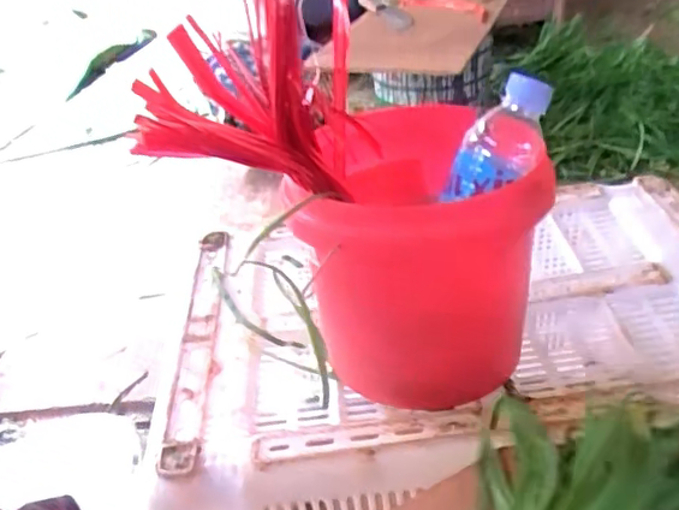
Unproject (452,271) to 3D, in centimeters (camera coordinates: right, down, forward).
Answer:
(7.9, 1.1, 47.0)

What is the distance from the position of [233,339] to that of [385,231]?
25.8 cm

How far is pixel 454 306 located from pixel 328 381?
0.507ft

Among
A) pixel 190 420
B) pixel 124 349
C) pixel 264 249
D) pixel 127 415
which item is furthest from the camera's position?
pixel 124 349

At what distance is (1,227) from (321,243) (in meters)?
1.65

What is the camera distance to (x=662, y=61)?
186.0 centimetres

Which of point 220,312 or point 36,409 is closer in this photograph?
point 220,312

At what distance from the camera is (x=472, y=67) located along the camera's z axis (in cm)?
161.1

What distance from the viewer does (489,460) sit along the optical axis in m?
0.49

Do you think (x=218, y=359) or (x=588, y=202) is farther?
(x=588, y=202)

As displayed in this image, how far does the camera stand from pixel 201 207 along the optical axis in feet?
5.50

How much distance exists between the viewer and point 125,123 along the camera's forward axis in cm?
249.7

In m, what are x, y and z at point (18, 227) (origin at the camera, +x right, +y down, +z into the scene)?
(-0.882, -0.074, 1.844)

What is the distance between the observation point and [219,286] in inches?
28.64

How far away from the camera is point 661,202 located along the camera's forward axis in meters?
0.76

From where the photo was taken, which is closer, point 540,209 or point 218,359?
point 540,209

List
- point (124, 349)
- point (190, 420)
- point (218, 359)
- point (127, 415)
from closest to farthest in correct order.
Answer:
point (190, 420) < point (218, 359) < point (127, 415) < point (124, 349)

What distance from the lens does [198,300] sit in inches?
28.46

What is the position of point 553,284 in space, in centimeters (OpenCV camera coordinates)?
(22.0, 3.0, 68.9)

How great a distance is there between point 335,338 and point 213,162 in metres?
1.25

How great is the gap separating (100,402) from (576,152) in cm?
122.4

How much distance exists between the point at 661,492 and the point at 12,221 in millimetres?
1886

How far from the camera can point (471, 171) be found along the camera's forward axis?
48.2 cm
